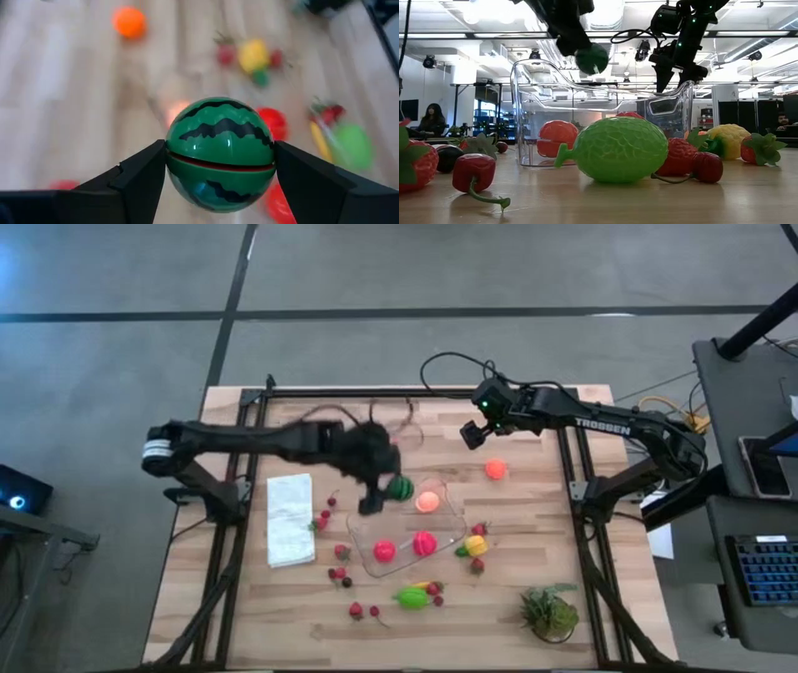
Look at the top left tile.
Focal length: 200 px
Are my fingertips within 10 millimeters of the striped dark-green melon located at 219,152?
no
